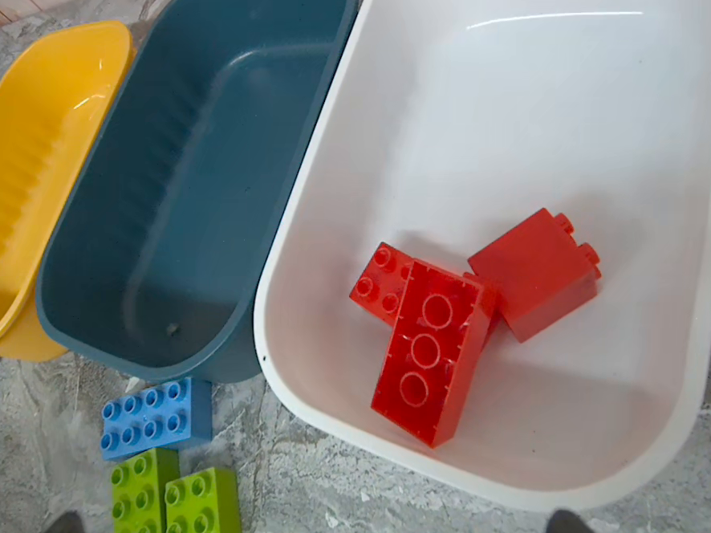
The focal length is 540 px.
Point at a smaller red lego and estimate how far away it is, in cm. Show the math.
Position in the image: (534, 266)
Endpoints: (499, 298), (580, 244)
Span in pixels = sqrt((580 - 499)^2 + (298 - 244)^2) = 97 px
Actual span ≈ 3.7 cm
Distance = focal length * actual span / span in pixels = 540 * 3.7 / 97 = 20.6 cm
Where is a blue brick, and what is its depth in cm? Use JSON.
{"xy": [160, 416], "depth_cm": 29.8}
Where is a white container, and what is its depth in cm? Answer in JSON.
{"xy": [545, 68], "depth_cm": 28.6}
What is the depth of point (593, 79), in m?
0.27
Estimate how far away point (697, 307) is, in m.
0.16
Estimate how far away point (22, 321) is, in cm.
32.8
